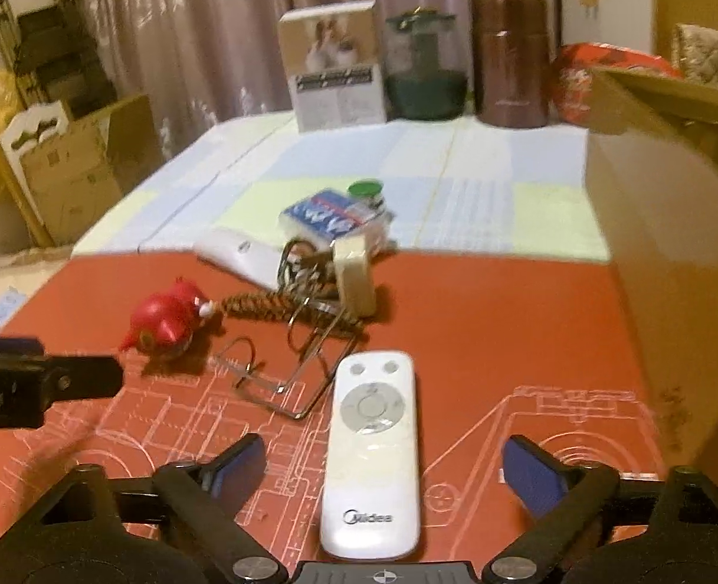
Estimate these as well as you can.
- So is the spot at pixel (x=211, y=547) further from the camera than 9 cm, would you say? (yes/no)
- No
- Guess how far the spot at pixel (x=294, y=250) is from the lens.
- 30.0 cm
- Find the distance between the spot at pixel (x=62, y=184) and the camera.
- 108.8 cm
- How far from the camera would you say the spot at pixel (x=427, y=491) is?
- 18.4 cm
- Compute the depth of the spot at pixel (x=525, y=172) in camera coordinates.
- 43.9 cm
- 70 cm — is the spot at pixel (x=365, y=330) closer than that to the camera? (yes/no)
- Yes
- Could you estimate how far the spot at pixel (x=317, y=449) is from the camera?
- 21.2 cm
